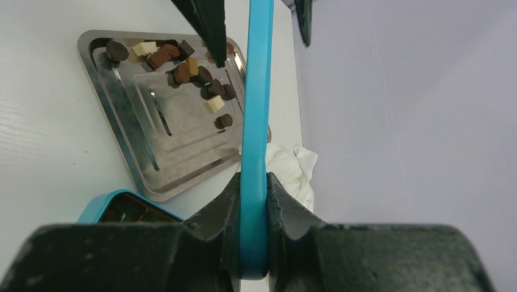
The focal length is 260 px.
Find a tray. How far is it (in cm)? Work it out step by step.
Position in the image: (177, 149)
Endpoints: (151, 33), (212, 174)
Size in the image = √((212 - 151)² + (174 - 33)²) = 154 px
Actual size ≈ 26.0 cm
Distance from the camera = focal length · actual size / size in the image = 260 · 26.0 / 154 = 43.9 cm
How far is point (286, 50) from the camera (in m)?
0.811
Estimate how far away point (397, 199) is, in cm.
58.4
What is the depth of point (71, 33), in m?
0.345
